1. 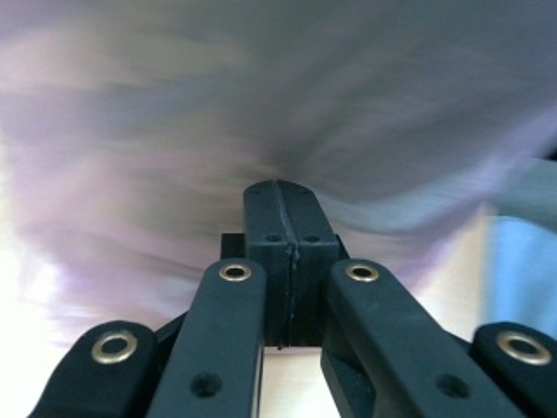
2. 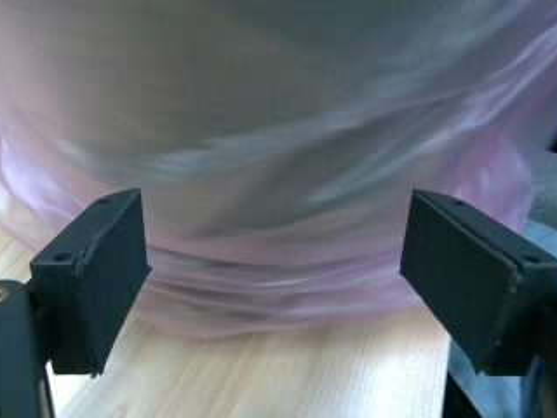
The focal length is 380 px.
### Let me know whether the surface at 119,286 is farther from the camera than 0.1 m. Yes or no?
No

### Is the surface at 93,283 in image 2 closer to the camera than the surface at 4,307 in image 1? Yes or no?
Yes

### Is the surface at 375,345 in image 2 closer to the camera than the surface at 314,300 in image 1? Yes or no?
No

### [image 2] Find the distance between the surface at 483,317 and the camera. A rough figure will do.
0.08 m

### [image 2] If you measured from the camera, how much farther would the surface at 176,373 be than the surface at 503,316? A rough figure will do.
0.10 m

